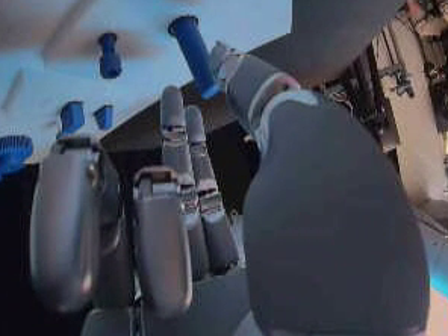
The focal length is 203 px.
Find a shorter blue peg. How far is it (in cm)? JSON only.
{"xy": [111, 53], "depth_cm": 9.6}
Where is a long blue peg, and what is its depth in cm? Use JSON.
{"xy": [196, 53], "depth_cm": 11.6}
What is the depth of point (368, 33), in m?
0.285
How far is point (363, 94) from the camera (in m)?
0.522
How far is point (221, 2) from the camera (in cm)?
12.4
